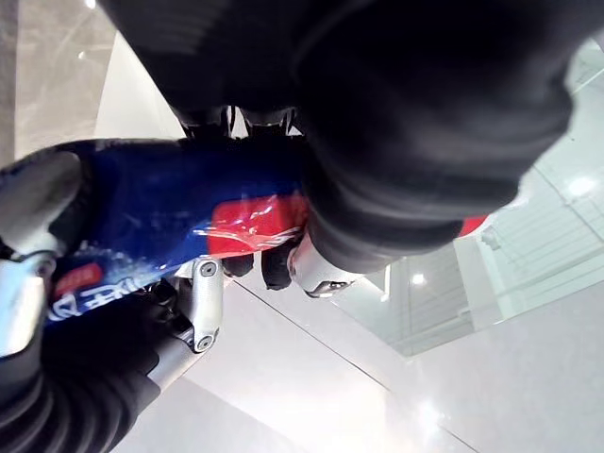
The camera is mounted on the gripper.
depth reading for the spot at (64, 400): 7.4 cm
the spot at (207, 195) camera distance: 7.9 cm
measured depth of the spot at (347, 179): 5.5 cm
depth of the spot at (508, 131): 5.2 cm
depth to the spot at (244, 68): 6.8 cm
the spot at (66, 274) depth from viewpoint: 7.0 cm
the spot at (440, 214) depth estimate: 6.8 cm
